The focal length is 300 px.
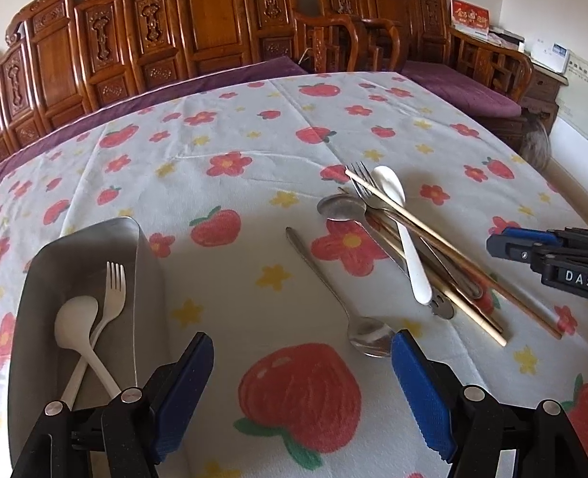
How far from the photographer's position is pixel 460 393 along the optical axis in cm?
6.9

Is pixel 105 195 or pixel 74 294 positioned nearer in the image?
pixel 74 294

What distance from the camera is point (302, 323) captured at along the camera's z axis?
8.08 inches

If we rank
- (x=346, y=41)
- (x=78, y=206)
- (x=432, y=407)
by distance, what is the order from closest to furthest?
(x=432, y=407)
(x=78, y=206)
(x=346, y=41)

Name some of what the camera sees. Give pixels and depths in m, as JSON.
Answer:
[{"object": "lone metal spoon", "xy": [368, 333], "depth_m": 0.196}, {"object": "white plastic fork", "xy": [114, 288], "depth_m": 0.215}, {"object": "metal fork", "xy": [365, 193], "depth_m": 0.295}, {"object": "white cloth", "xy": [303, 135], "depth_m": 0.387}, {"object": "white plastic spoon", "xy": [73, 322], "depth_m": 0.179}, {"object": "metal tray", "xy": [145, 259], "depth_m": 0.195}]

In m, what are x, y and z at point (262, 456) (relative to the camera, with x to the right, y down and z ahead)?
(-0.021, 0.131, 0.143)

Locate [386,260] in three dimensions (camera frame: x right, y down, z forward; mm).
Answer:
(78, 17, 241)

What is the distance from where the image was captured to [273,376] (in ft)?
0.59

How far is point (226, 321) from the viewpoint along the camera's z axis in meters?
0.21

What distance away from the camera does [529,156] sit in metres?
1.21

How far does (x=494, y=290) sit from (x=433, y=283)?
0.06 meters

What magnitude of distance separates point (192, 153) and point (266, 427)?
1.104 ft

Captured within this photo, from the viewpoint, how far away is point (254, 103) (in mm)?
477

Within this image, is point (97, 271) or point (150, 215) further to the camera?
point (150, 215)

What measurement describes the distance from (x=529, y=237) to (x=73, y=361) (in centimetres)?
39.0

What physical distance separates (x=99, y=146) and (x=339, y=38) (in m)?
0.73

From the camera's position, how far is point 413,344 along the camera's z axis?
0.10 metres

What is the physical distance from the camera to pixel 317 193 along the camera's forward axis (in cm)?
30.1
